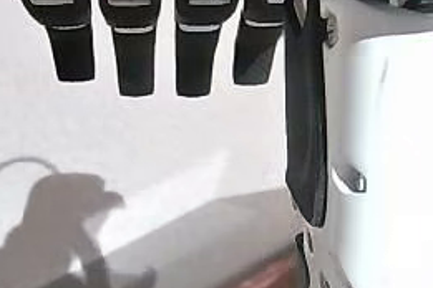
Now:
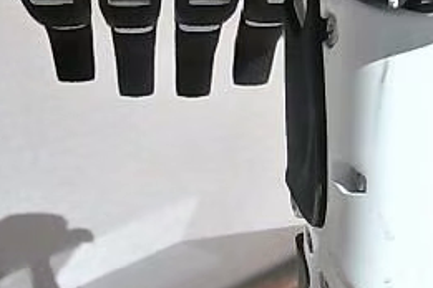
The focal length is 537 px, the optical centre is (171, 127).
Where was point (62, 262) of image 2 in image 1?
[96, 226]
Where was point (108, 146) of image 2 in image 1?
[136, 106]
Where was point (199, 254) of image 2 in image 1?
[237, 210]
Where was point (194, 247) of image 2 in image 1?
[232, 204]
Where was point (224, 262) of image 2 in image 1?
[263, 217]
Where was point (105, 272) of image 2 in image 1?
[142, 234]
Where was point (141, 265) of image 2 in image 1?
[179, 225]
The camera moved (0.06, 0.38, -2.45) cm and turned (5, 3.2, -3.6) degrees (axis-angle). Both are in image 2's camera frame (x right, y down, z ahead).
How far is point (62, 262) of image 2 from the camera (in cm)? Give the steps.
Same point in image 1: (96, 226)
Lens distortion: small
With the camera's turn undone = (96, 226) rotated by (-5, -3.2, 3.6) degrees = (56, 271)
Shift in y = 271 - 262 = 9 px, too small to triangulate
Depth ~ 57.7 cm
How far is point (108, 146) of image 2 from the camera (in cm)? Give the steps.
Same point in image 1: (136, 106)
Lens distortion: small
With the camera's turn undone = (136, 106) rotated by (-5, -3.2, 3.6) degrees = (106, 150)
Shift in y = 150 - 146 = 4 px, too small to triangulate
Depth ~ 64.1 cm
